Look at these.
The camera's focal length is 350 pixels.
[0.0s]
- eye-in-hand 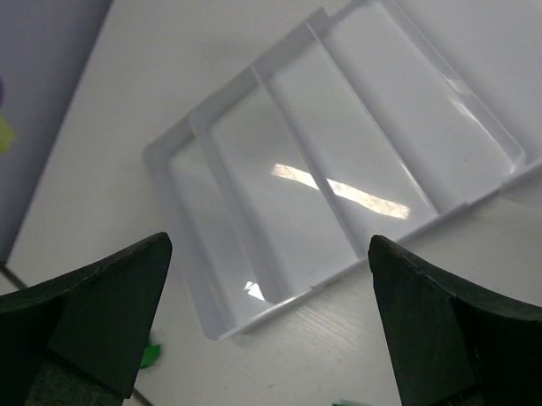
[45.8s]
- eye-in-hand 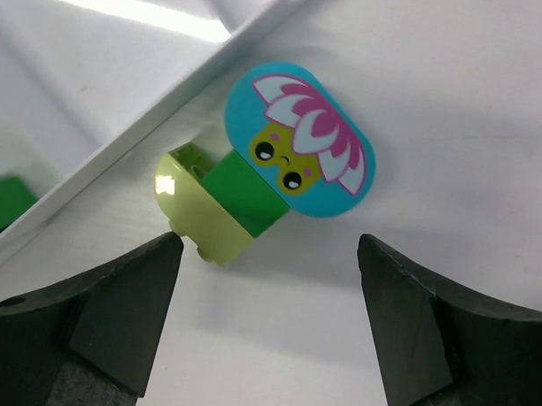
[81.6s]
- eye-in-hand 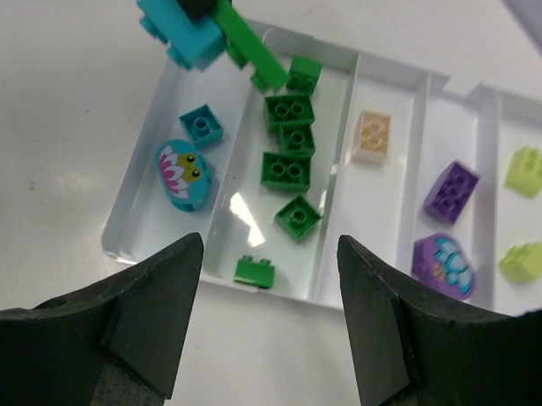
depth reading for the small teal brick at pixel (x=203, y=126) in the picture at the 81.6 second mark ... 34.9 centimetres
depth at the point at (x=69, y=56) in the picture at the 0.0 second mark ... 65.9 centimetres
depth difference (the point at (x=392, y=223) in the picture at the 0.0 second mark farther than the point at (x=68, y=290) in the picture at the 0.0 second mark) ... 24.7 centimetres
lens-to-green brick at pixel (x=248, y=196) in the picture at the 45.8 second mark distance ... 13.3 centimetres
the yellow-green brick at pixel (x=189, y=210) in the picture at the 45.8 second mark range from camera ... 13.6 centimetres
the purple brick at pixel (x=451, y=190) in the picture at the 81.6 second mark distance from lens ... 35.2 centimetres
